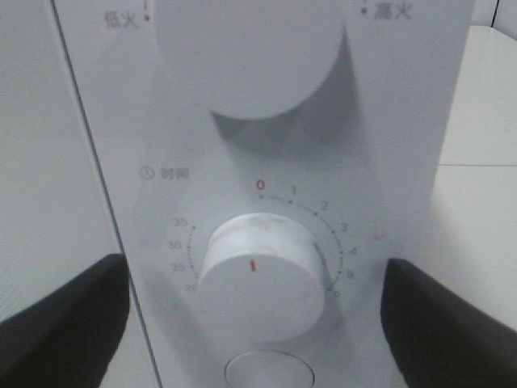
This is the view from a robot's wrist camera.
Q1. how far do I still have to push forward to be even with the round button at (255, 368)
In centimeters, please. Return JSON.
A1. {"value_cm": 2.0}

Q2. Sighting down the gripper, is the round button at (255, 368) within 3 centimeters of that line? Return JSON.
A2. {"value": false}

